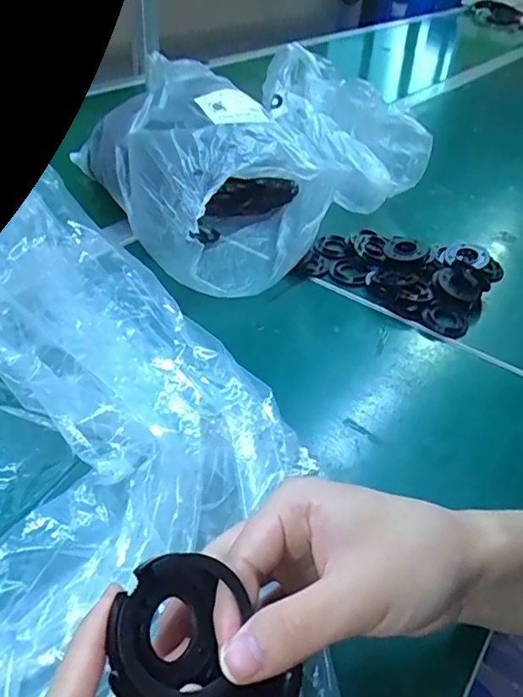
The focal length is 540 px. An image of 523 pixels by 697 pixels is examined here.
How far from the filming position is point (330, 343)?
47.7cm

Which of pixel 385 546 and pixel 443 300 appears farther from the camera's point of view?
pixel 443 300

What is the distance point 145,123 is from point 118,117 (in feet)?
0.180

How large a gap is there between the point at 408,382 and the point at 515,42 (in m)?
1.624

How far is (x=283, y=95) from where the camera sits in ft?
2.274

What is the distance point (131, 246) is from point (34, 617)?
375mm

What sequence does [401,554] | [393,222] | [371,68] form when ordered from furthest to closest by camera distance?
[371,68], [393,222], [401,554]

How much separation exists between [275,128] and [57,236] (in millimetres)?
246

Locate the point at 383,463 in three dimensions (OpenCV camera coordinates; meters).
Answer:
(0.085, 0.081, 0.379)

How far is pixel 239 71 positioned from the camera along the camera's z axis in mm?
843

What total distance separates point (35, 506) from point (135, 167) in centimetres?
34.2

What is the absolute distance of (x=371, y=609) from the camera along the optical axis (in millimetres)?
202

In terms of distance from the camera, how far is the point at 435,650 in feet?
0.864

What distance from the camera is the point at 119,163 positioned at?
55.3 cm

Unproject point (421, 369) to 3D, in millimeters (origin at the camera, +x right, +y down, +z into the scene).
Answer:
(133, 17, 453)

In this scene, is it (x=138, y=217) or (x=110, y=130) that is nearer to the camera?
(x=138, y=217)

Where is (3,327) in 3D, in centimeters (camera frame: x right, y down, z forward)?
(-18.7, -1.5, 39.5)

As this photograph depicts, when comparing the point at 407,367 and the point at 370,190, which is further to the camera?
the point at 370,190

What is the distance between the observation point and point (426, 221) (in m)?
0.658

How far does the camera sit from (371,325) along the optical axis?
0.497m

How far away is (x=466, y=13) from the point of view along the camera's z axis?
5.085 feet

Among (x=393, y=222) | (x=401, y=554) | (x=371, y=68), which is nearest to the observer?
(x=401, y=554)

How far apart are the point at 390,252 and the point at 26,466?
15.12 inches
